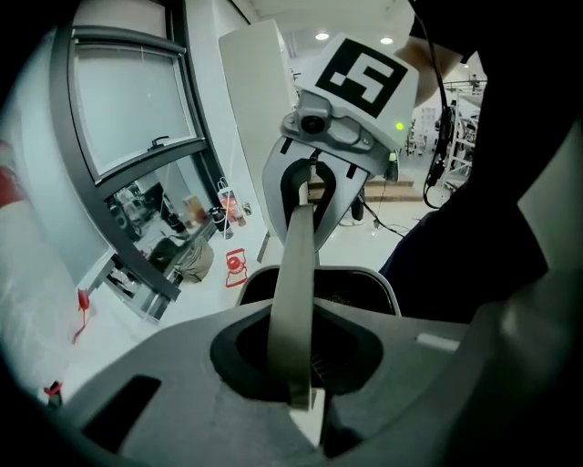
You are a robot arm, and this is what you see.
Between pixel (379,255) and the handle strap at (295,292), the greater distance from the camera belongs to pixel (379,255).
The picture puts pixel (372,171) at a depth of 10.6 cm.
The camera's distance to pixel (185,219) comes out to 111.7 cm.
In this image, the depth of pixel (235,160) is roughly 99.9 cm.
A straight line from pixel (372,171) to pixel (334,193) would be 4.0 cm long.
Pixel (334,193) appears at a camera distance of 11.7 cm.
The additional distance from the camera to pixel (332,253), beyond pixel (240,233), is 19.3 cm.
